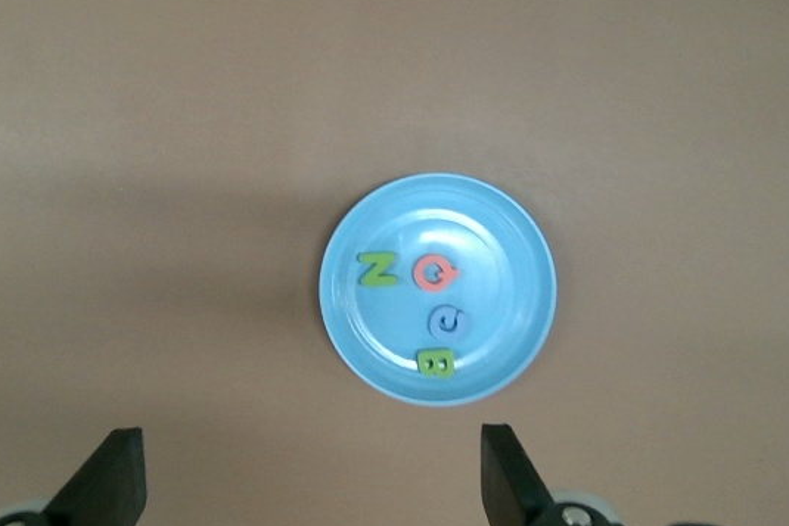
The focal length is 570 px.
[request] depth from camera for the blue plate seen at [511, 246]
Answer in inches.
[reply] 19.3
[request] how do i move the hand so it points straight at the blue plate seen at [511, 246], left/right and up/down
Answer in inches.
[reply] 6.0 to the right, then 0.2 up
